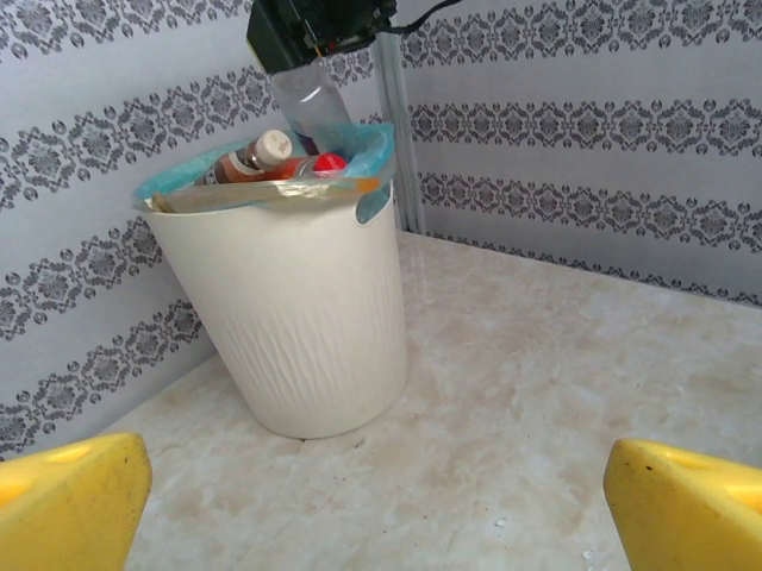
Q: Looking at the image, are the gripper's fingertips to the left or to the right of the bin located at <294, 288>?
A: right
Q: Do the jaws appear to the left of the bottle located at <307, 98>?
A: no
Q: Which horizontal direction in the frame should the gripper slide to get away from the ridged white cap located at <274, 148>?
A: right
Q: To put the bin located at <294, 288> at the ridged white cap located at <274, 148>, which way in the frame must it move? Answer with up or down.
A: up
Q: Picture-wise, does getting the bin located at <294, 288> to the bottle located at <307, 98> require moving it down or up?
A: up
